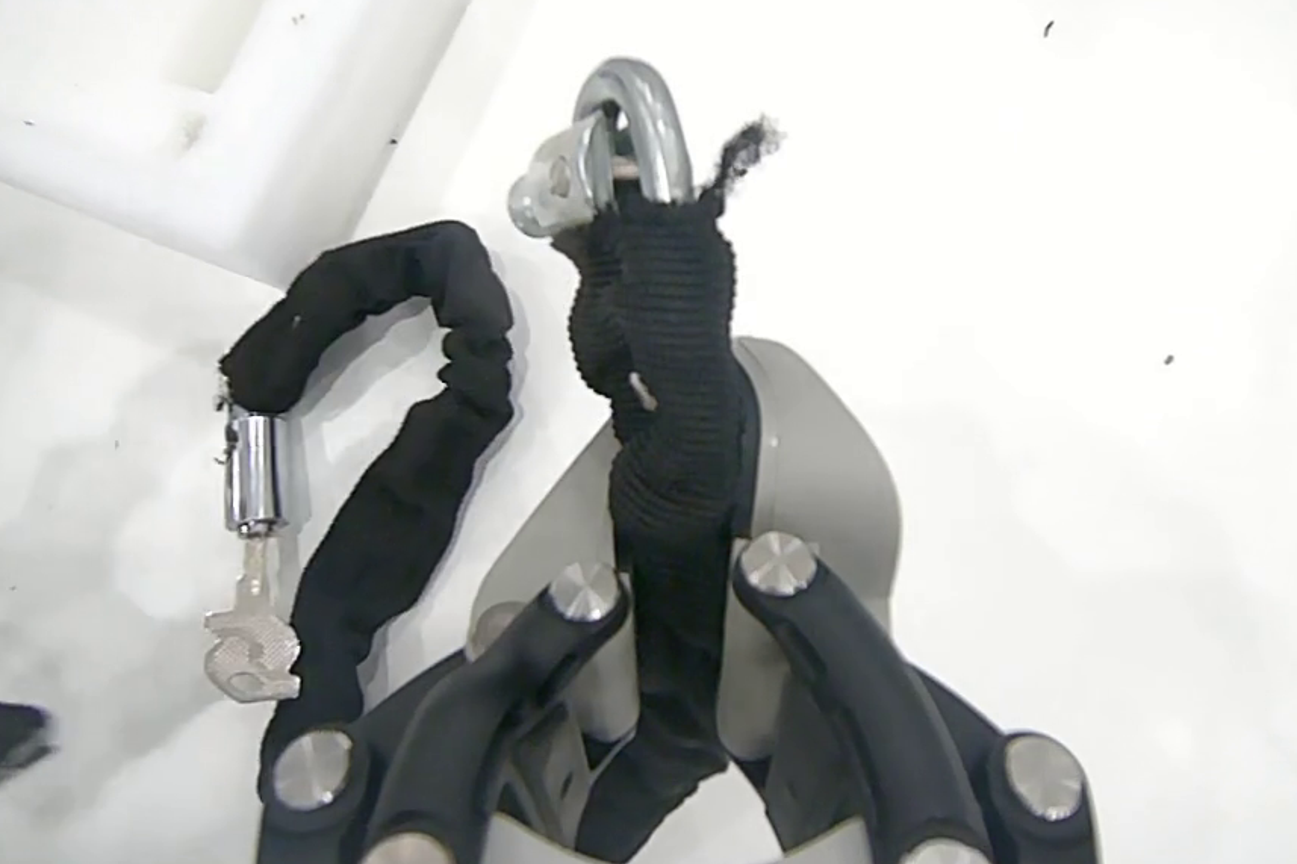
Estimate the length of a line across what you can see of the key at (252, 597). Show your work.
True size ≈ 5.3 cm
Edges: (252, 534), (252, 702)
Size in the image = 702 - 534 = 168 px
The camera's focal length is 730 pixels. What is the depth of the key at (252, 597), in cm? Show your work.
Distance = focal length × true size / size in the image = 730 × 5.3 / 168 = 23.0 cm
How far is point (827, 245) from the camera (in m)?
0.25
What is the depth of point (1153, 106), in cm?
25.2
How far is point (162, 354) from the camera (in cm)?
25.2
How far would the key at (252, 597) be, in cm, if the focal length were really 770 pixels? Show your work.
Distance = focal length × true size / size in the image = 770 × 5.3 / 168 = 24.3 cm
